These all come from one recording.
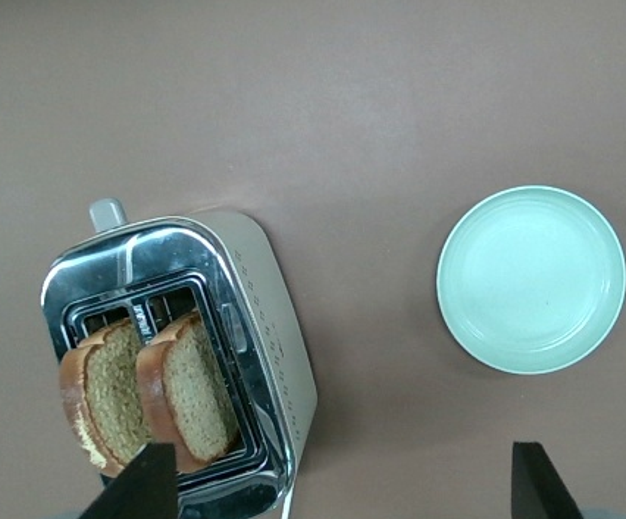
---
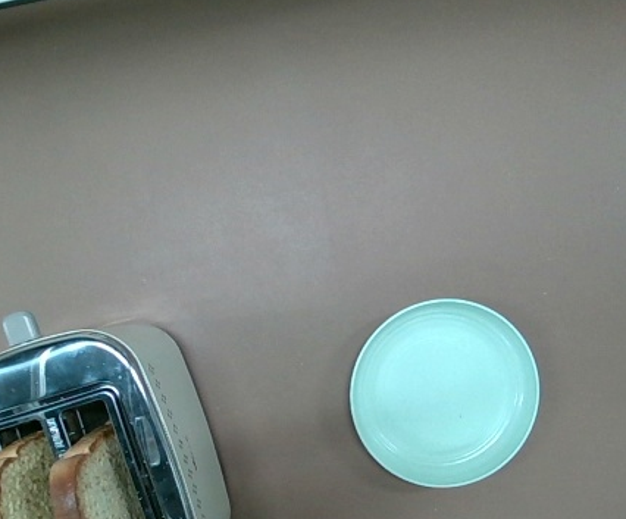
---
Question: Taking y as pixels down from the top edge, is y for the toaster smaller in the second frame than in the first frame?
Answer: no

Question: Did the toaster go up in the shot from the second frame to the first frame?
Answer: yes

